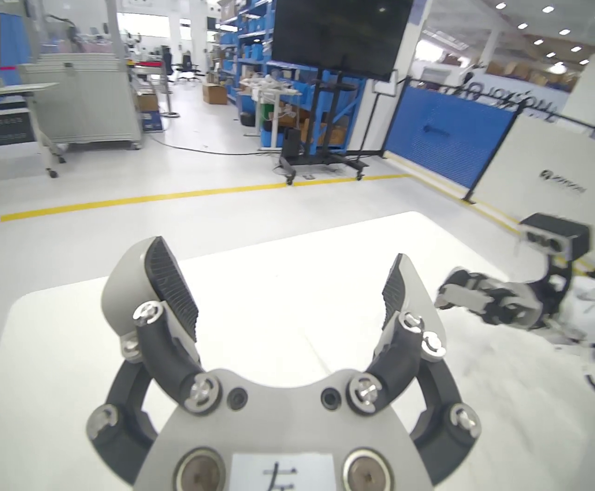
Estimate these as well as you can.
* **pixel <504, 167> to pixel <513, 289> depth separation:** 1.98 meters
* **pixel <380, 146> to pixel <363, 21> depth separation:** 1.64 meters
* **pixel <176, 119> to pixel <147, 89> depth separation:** 0.56 meters
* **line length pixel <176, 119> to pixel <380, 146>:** 3.26 meters
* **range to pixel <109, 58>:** 1.91 meters
